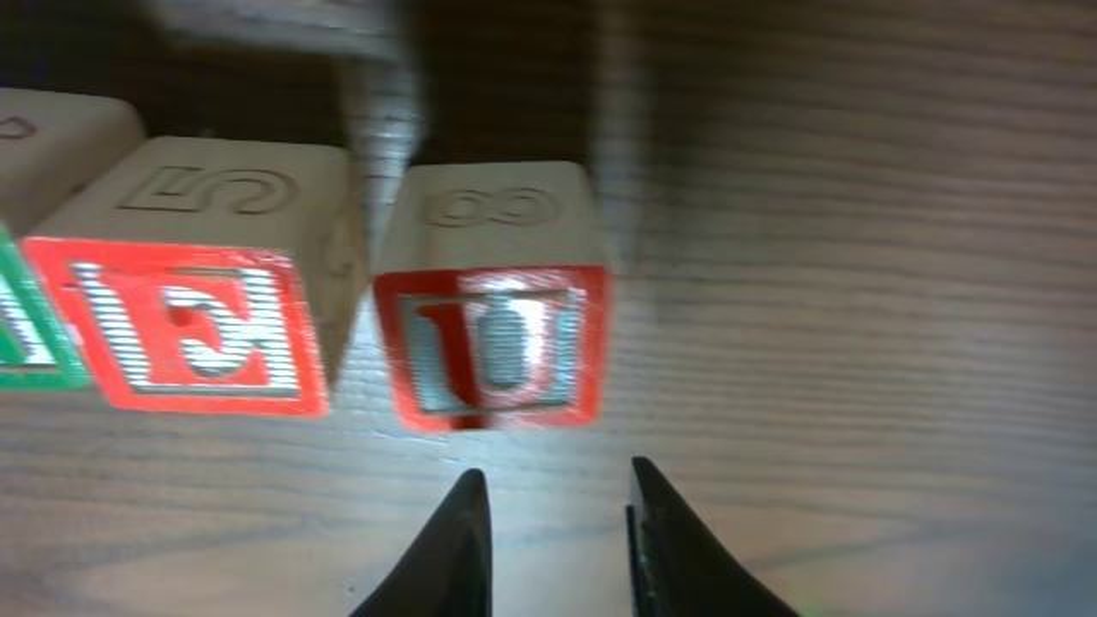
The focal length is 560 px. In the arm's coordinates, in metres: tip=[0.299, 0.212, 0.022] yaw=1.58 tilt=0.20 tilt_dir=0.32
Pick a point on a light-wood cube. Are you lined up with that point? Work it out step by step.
Light-wood cube: pixel (71, 134)
Spot straight below the gripper: (534, 379)
Gap right in the picture ≈ -0.061 m
Gap up in the picture ≈ 0.060 m
Picture right, in the arm's axes = (cos(yaw), sin(yaw)) = (cos(1.58), sin(1.58)) = (-0.009, 1.000)
Picture up, in the arm's axes = (-sin(yaw), cos(yaw)) = (-1.000, -0.009)
Move = gap right × picture right + gap up × picture up = -0.061 × (-0.009, 1.000) + 0.060 × (-1.000, -0.009) = (-0.059, -0.062) m
Goal = tip + move = (0.299, 0.212) + (-0.059, -0.062) = (0.240, 0.150) m
Length of the move = √((-0.059)² + (-0.062)²) = 0.086 m
Lined up (within 0.02 m)? 0.086 ≥ 0.02, so no
